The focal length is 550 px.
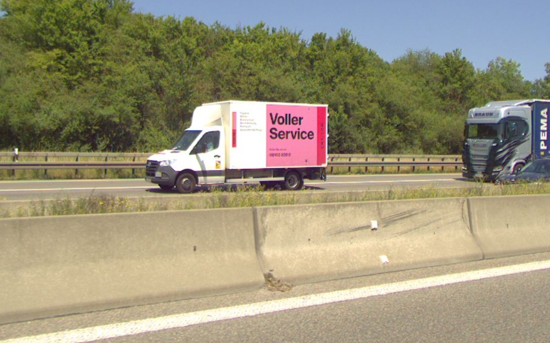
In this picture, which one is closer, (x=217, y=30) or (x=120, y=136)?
(x=120, y=136)

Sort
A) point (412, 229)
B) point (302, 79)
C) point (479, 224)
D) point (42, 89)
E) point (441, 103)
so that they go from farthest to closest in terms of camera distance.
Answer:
point (441, 103) > point (302, 79) > point (42, 89) > point (479, 224) > point (412, 229)

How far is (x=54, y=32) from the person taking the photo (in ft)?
125

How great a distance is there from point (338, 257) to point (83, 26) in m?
38.4

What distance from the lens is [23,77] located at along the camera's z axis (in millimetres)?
34320

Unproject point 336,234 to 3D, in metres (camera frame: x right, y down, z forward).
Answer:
(0.72, 0.71, 6.64)

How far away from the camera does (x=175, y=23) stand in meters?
43.3

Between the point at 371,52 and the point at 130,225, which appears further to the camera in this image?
the point at 371,52

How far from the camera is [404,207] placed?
7.32 metres

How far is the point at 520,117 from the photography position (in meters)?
28.2

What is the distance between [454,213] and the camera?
7865 mm

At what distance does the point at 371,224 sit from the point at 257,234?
1634 mm

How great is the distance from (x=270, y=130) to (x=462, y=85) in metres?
49.1

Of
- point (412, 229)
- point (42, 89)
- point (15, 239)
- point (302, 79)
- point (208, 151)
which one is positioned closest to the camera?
point (15, 239)

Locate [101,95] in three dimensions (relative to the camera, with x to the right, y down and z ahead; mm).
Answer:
(-11687, -4893, 36514)

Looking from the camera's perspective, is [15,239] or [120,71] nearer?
[15,239]

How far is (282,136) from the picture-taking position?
20.5 m

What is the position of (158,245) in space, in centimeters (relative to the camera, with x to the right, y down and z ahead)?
(-115, 69, 540)

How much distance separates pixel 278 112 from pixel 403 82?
39.5 m

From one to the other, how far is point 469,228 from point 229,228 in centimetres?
382

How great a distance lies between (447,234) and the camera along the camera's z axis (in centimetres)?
763

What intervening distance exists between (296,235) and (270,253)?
454 millimetres

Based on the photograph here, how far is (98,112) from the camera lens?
34222mm
